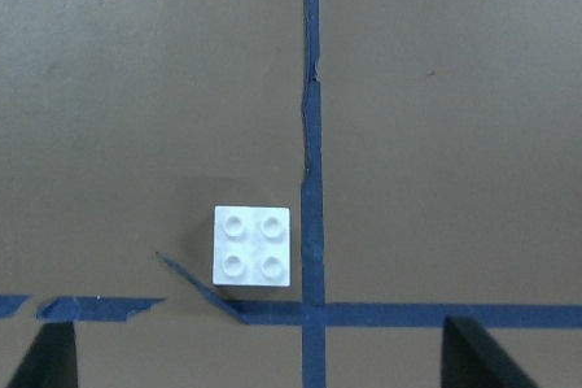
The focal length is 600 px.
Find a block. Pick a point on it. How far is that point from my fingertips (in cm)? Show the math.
Where the fingertips would meet: at (255, 334), depth ≈ 16.0 cm
Block: at (250, 234), depth ≈ 25.2 cm
Ahead = object depth − fingertip depth = 25.2 − 16.0 = 9.2 cm
Right of the fingertips ≈ 0.5 cm
Down from the fingertips ≈ -0.9 cm
Total distance = √(ahead² + right² + down²) = √(9.2² + 0.5² + (-0.9)²) = 9.3 cm
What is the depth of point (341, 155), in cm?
28.3
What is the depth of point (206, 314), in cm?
26.4
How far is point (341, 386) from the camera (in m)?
0.257
